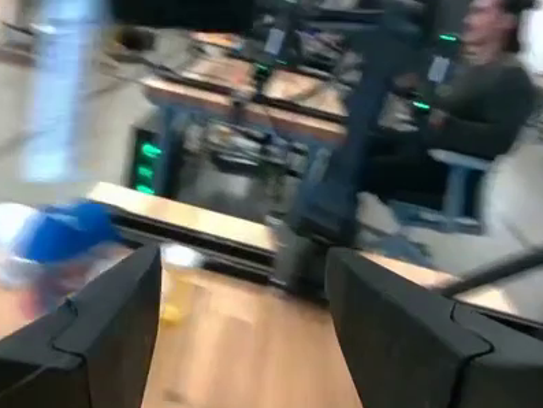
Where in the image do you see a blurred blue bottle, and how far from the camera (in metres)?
[52,234], 0.278 metres

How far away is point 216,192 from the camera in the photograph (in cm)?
256.7

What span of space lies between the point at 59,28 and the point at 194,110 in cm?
156.8

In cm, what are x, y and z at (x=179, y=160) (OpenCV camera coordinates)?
(-43.3, -20.2, 204.6)

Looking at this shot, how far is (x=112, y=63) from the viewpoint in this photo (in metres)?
4.79

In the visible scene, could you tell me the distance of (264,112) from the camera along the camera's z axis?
1631 mm

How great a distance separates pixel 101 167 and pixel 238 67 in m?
1.16

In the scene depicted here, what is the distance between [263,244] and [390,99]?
32.3cm

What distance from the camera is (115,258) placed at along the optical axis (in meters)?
0.32

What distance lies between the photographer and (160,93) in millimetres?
1632

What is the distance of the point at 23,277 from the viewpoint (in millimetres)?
280

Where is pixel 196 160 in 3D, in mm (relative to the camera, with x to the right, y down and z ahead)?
(-486, -276, 2804)

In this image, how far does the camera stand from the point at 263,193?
2.71 metres

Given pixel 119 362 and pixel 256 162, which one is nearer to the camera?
pixel 119 362

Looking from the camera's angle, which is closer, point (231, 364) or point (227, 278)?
point (231, 364)

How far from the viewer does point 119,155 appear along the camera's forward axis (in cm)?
289.5

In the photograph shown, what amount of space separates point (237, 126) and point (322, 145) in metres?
0.32

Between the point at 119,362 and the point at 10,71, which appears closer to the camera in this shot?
the point at 119,362
